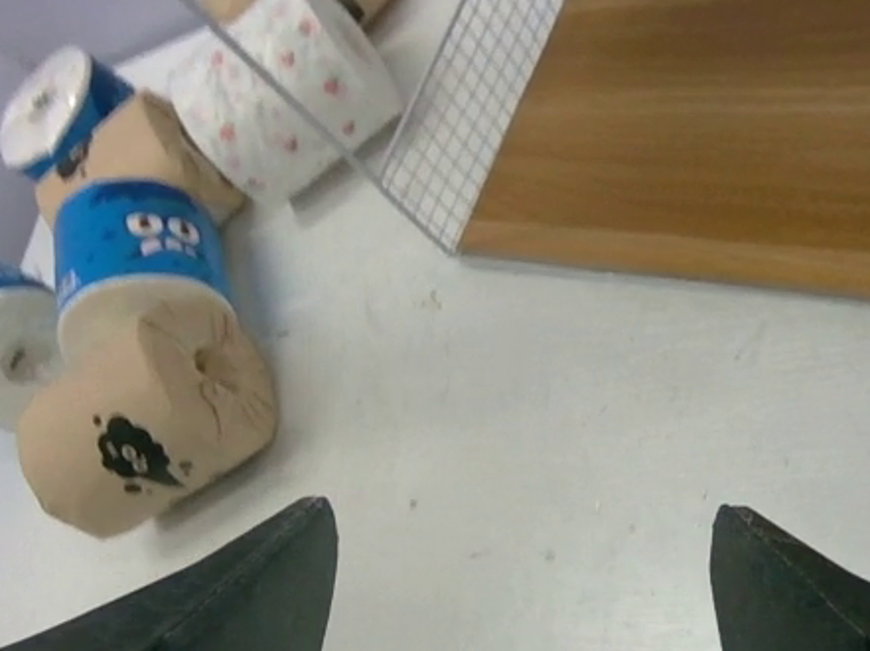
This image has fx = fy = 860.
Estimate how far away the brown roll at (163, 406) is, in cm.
50.1
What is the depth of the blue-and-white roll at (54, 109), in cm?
68.6
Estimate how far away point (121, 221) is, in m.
0.545
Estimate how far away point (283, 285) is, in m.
0.602
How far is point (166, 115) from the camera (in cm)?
61.8
